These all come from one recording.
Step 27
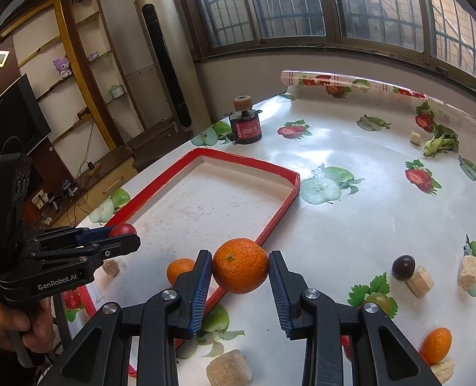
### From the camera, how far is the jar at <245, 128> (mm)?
~372 millimetres

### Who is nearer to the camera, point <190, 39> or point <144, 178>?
point <144, 178>

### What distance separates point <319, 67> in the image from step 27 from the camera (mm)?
~1082 millimetres

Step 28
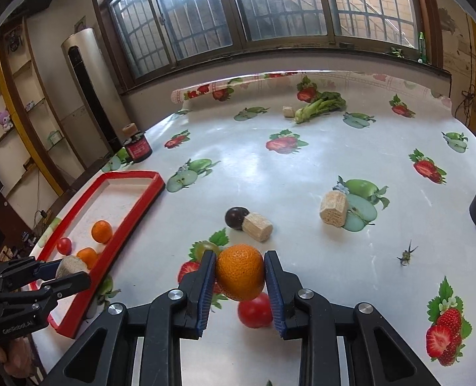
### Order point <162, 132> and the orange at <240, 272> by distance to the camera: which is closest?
the orange at <240, 272>

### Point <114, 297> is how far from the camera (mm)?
~193 millimetres

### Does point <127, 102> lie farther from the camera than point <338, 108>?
yes

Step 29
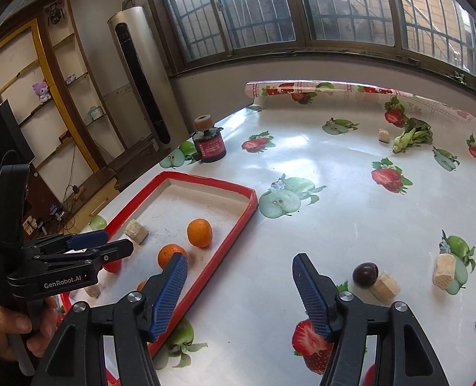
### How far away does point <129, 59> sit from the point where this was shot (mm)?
~1327 millimetres

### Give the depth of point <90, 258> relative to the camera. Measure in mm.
~132 millimetres

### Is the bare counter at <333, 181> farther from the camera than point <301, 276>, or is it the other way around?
the bare counter at <333, 181>

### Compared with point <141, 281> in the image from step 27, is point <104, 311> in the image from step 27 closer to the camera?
yes

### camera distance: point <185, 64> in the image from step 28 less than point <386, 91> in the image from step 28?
no

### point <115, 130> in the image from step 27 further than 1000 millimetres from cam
yes

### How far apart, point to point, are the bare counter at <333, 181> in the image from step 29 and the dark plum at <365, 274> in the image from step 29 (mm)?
~164 millimetres

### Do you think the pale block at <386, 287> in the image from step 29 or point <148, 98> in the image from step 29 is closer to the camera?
the pale block at <386, 287> in the image from step 29

